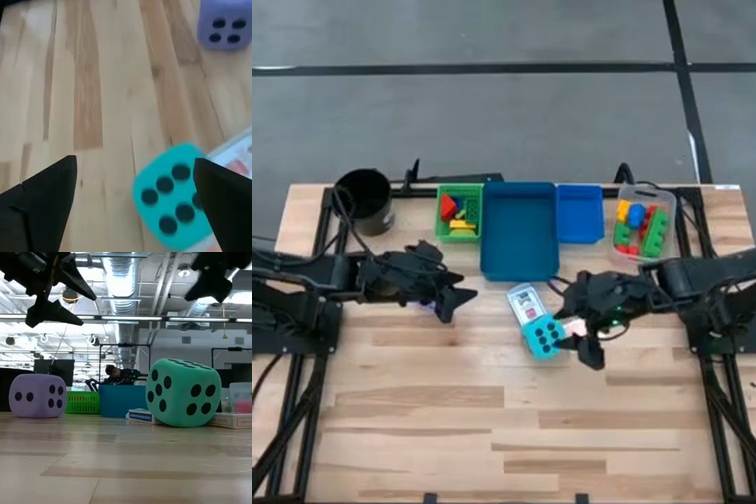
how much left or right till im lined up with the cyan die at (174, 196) Roughly 1.7 in to the right.
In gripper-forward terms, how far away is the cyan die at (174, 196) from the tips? Estimated 2.8 in.
